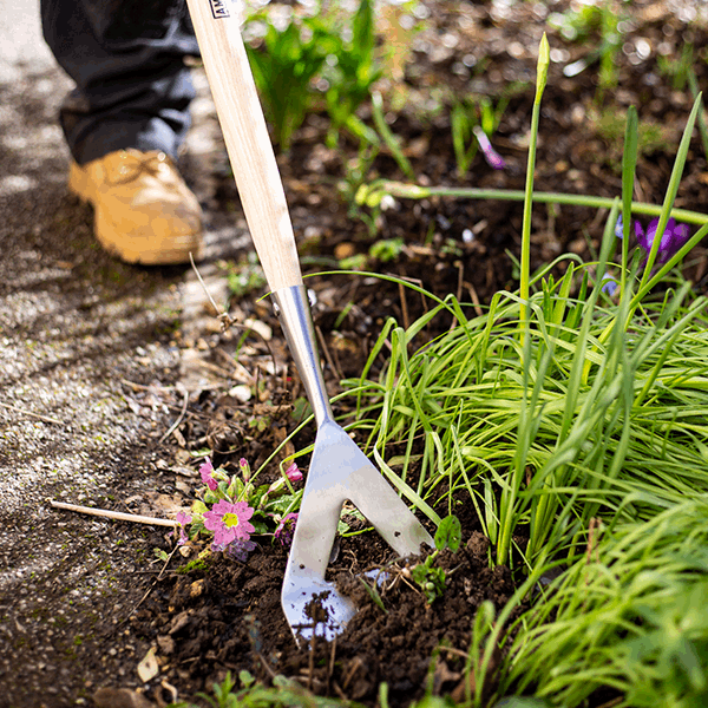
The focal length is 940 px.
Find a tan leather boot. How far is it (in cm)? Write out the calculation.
Pixel: (141, 207)
Opposite edges: (72, 162), (198, 256)
Apparent size = sqrt((198 - 72)^2 + (256 - 162)^2) = 157 px
Real size ≈ 20.2 cm
Distance from the camera = focal length * real size / apparent size = 940 * 20.2 / 157 = 120.9 cm
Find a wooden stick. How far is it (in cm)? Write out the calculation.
Pixel: (115, 515)
Opposite edges: (50, 503), (177, 525)
Apparent size = sqrt((177 - 50)^2 + (525 - 503)^2) = 129 px
Real size ≈ 11.9 cm
Distance from the camera = focal length * real size / apparent size = 940 * 11.9 / 129 = 86.7 cm
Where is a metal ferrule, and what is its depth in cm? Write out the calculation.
Pixel: (303, 346)
Opposite edges: (287, 288), (323, 421)
Apparent size = sqrt((323 - 287)^2 + (421 - 288)^2) = 138 px
Real size ≈ 12.6 cm
Distance from the camera = focal length * real size / apparent size = 940 * 12.6 / 138 = 85.8 cm
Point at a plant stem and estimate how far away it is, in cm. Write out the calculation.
Pixel: (529, 179)
Opposite edges: (522, 347), (543, 35)
Apparent size = sqrt((543 - 522)^2 + (347 - 35)^2) = 313 px
Real size ≈ 25.6 cm
Distance from the camera = focal length * real size / apparent size = 940 * 25.6 / 313 = 76.9 cm
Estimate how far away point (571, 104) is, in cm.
156.8
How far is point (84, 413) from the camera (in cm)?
97.0
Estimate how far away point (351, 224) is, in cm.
130.5
